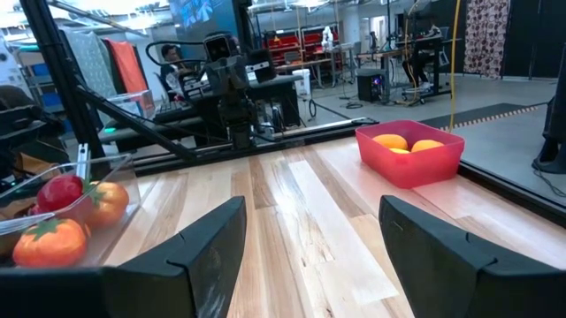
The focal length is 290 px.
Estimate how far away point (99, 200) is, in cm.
46.4
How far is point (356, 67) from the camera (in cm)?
516.9
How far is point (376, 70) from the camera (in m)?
4.662
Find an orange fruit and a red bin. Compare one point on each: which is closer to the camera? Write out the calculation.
Orange fruit: pixel (392, 140), depth ≈ 57.3 cm
Red bin: pixel (419, 168), depth ≈ 46.7 cm
Depths: 46.7 < 57.3
Closer to the camera: red bin
